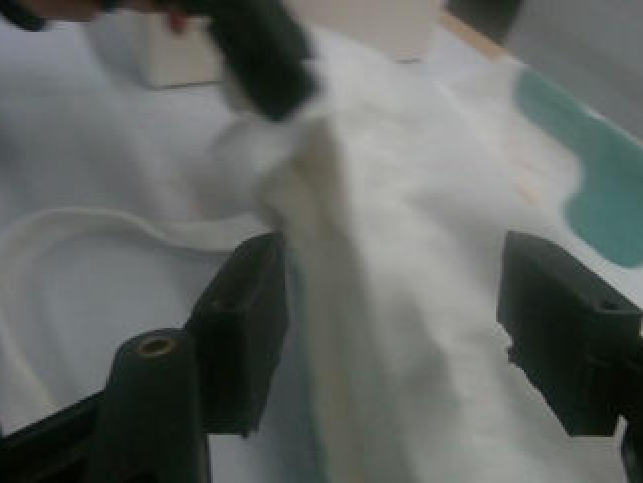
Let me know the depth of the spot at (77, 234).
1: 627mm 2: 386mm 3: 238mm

3

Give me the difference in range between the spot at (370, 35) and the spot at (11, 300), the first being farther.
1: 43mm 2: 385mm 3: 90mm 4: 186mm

4

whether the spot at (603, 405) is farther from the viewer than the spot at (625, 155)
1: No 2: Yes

1

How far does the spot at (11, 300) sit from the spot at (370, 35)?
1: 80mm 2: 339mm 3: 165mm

2

